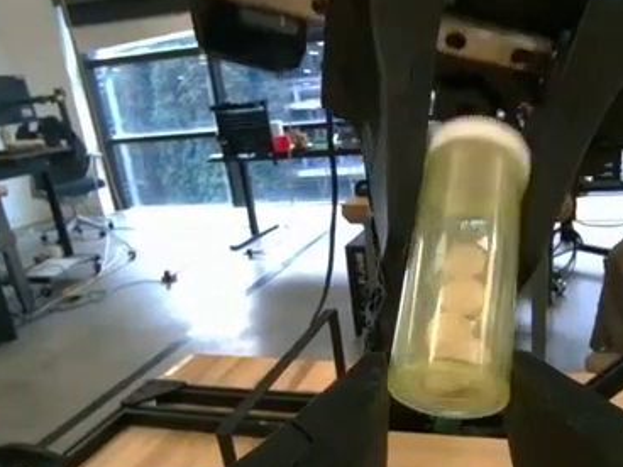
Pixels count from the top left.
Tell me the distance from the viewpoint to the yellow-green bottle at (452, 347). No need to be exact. 10 centimeters, roughly.
